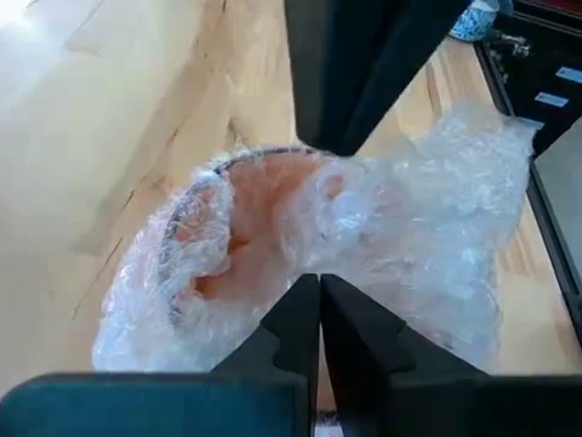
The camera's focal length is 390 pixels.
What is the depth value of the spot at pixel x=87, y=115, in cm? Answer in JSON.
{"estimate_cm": 26.3}

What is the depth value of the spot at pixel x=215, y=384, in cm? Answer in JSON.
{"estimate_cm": 3.4}

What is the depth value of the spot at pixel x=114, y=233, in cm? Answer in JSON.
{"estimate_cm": 21.8}

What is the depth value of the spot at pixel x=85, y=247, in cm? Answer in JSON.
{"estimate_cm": 20.9}

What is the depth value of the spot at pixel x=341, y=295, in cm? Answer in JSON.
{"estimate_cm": 8.8}

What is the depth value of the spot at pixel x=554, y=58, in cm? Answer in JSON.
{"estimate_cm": 53.9}

